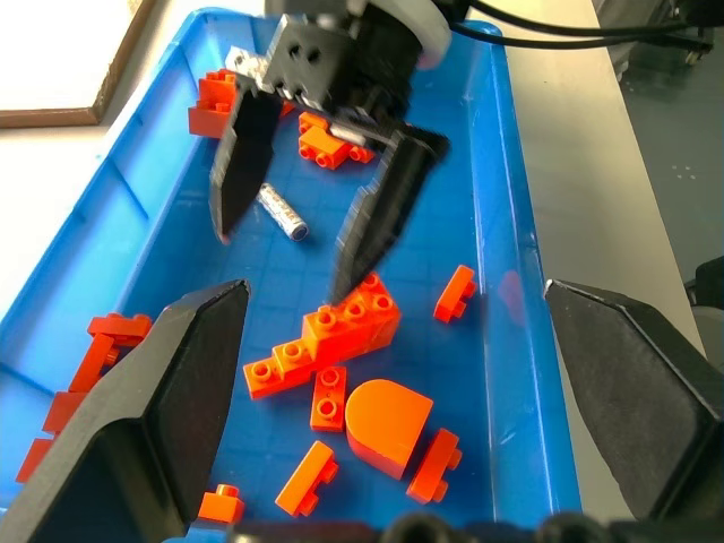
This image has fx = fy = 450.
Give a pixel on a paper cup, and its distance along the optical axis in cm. no paper cup in view
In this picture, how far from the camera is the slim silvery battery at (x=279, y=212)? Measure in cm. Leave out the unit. 26.4
